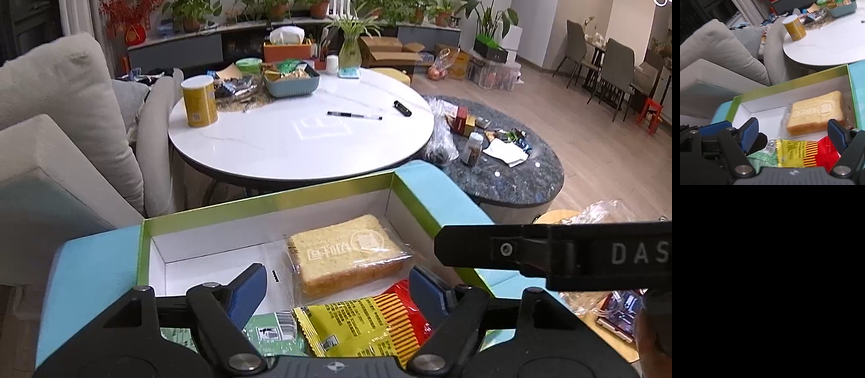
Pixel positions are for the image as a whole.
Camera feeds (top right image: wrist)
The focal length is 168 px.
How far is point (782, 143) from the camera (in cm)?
27.1
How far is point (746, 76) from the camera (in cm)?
63.3
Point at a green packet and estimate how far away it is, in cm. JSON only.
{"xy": [761, 156], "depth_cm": 25.5}
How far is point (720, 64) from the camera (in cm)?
53.1
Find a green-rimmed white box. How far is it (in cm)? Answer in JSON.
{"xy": [791, 85], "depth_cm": 33.5}
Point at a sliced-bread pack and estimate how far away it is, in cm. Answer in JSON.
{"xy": [815, 111], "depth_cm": 29.2}
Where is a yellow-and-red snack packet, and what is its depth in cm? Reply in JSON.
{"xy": [800, 150], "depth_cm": 23.7}
